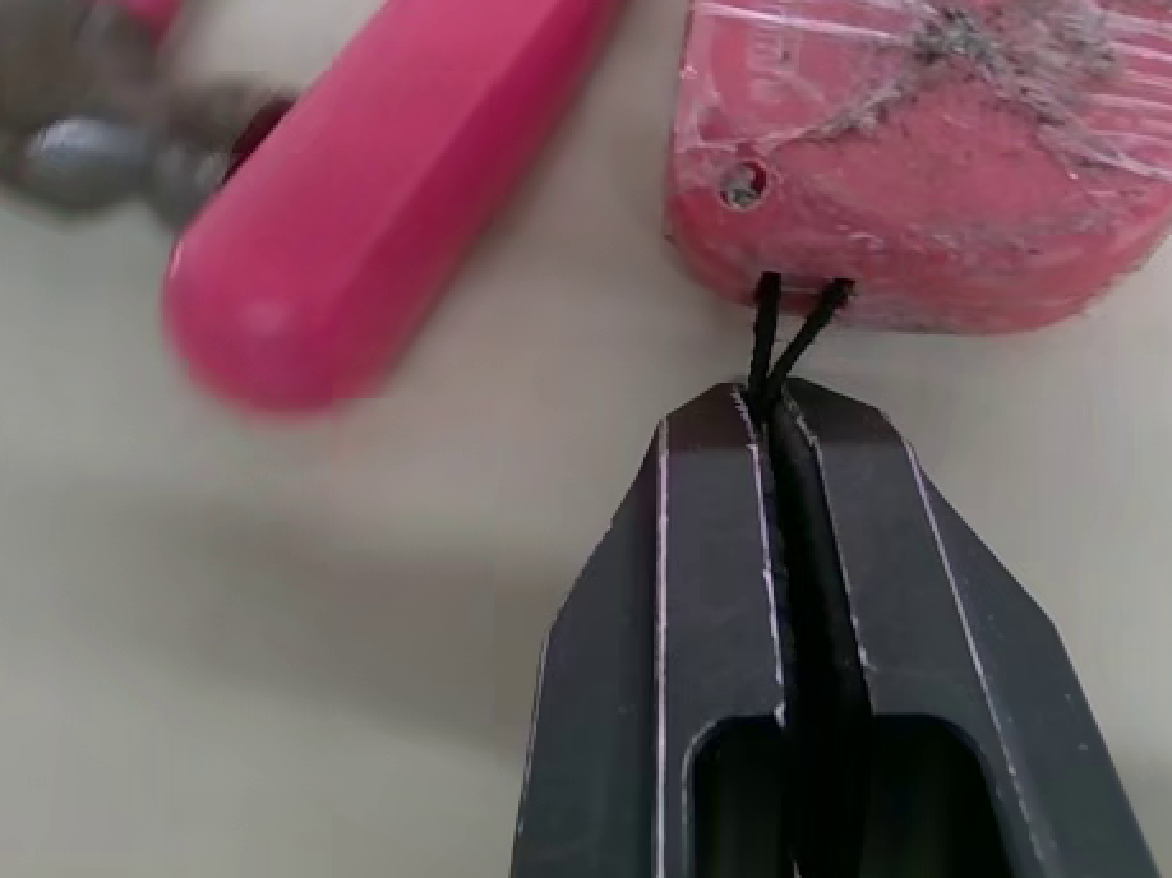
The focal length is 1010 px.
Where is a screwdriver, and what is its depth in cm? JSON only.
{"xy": [305, 279], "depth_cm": 9.3}
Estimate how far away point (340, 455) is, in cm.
10.1
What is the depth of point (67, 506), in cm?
10.0
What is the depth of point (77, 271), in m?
0.114
